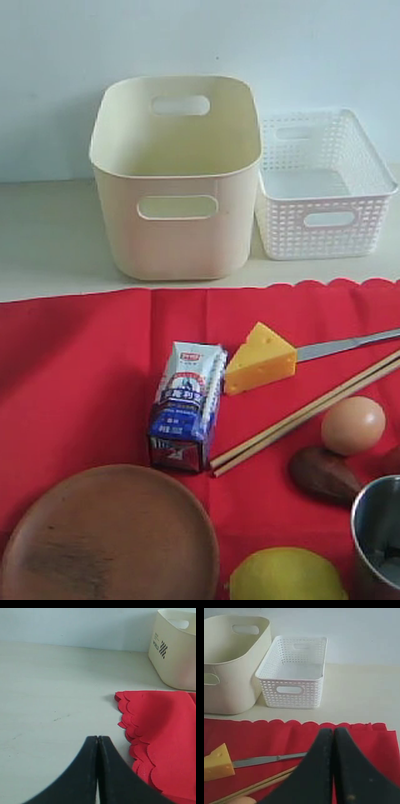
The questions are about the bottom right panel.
Q: by how far is the knife @ [268, 760] above or below the gripper axis in the wrist cam image
A: In the eye-in-hand camera, the up/down gap between the gripper's aim and the knife @ [268, 760] is 21.8 cm down.
Q: Would the hand remain short of the knife @ [268, 760] following a 50 cm forward move along its axis? (Y/N)
A: N.
Q: Left or right: where is the knife @ [268, 760] relative to the jaws?
A: To reach the knife @ [268, 760], the hand has to go left.
